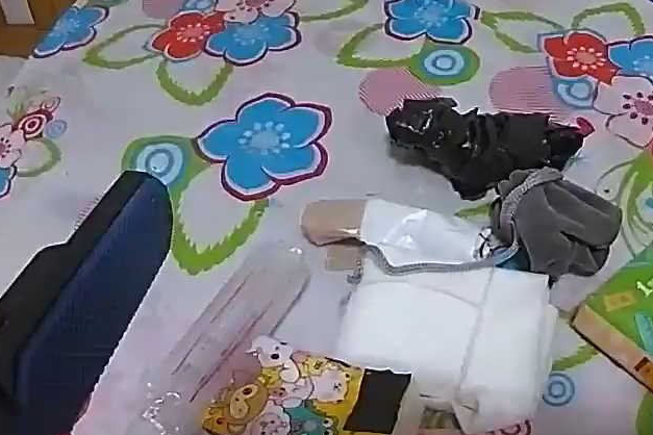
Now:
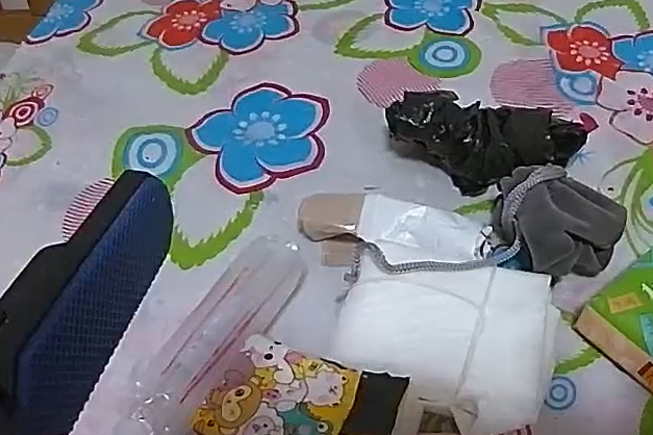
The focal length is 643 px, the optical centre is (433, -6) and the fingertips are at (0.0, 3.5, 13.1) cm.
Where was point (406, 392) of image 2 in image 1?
[408, 389]
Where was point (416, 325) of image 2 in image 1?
[417, 324]
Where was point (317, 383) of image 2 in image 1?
[322, 381]
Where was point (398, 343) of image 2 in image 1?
[400, 342]
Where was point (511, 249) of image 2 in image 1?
[510, 250]
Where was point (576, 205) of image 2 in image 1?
[572, 207]
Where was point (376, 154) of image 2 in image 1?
[378, 161]
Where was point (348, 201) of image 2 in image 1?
[350, 206]
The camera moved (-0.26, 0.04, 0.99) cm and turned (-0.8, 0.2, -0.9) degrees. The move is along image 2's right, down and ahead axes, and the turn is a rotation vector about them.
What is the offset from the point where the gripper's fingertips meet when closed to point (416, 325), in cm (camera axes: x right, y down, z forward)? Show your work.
Match in image 1: (417, 324)
Lens distortion: large, but it mostly cancels out here
Without the rotation = (417, 324) rotated by (0.8, -0.2, 0.9) degrees = (410, 312)
Parallax in y = 312 - 325 = -13 px
Pixels from centre = 312 - (-6) = 318 px
Depth = (focal length * move down - pixels from centre * move ahead) / parallax = (643 * 0.04 - 318 * 0.99) / (-13) = (25.72 - 314.82) / (-13) = -289.1 / (-13) = 22.2 cm
Right of the camera ≈ -0.7 cm
Down from the camera ≈ 12.6 cm
From the fingertips = (right, down, depth) - fingertips = (-0.7, 12.6, 22.2) - (0.0, 3.5, 13.1) = (-0.7, 9.1, 9.1) cm
Between the fingers? no
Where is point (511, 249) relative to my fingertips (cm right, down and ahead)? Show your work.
Match in image 1: (510, 250)
Lens distortion: too large to triangulate
Depth by eye ≈ 26.7 cm
Right of the camera ≈ 3.5 cm
Down from the camera ≈ 11.3 cm
From the fingertips = (right, down, depth) - fingertips = (3.5, 11.3, 26.7) - (0.0, 3.5, 13.1) = (3.5, 7.8, 13.6) cm
Between the fingers? no
